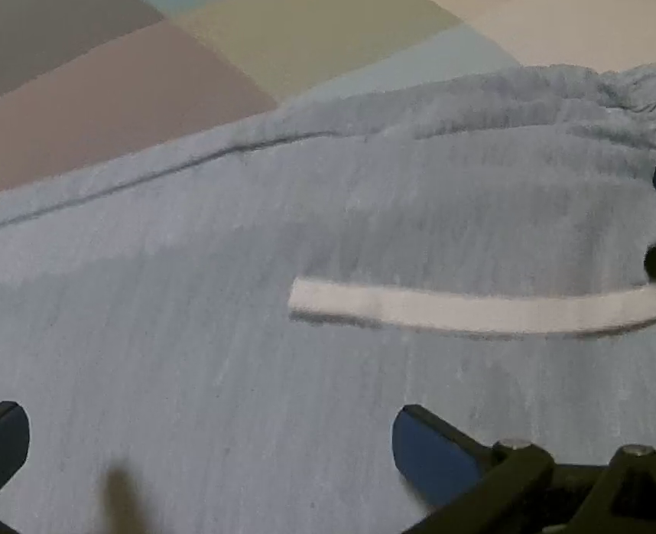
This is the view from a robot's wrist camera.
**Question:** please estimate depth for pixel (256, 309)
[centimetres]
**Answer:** 22.3 centimeters.

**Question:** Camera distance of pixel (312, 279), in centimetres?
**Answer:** 23.3 centimeters.

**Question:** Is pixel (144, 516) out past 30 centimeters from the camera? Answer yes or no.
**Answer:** No.

